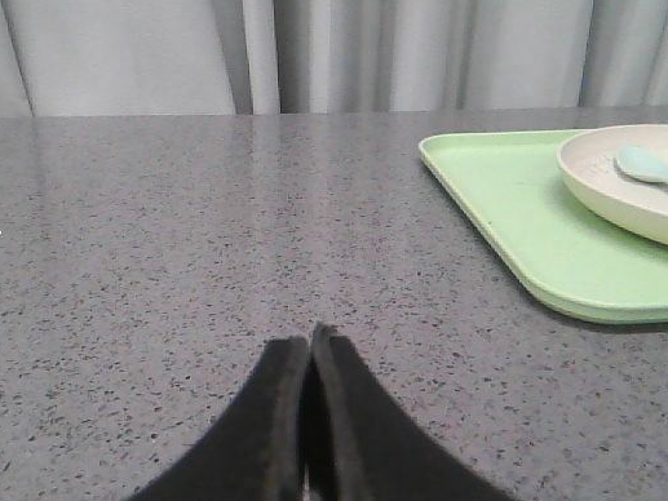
Operator: Give me the depth of pixel (240, 12). Use mm. Leave out the unit.
Robot: 600
Operator: Depth check: is pixel (306, 199) in front of pixel (358, 35) from the camera's point of view?
Robot: Yes
Operator: If you measured from the camera, how much farther would pixel (159, 190) be than pixel (662, 260)? Use mm. Leave out the unit.
Robot: 92
Operator: What depth would a depth sensor at the camera report for pixel (12, 128)? Use mm. Leave out the unit.
Robot: 565
Operator: need distance pixel (240, 12) to pixel (159, 190)
Use mm. Leave out the unit.
Robot: 254
Operator: Depth estimate for pixel (12, 5), please. Use mm. Leave out the unit.
Robot: 560
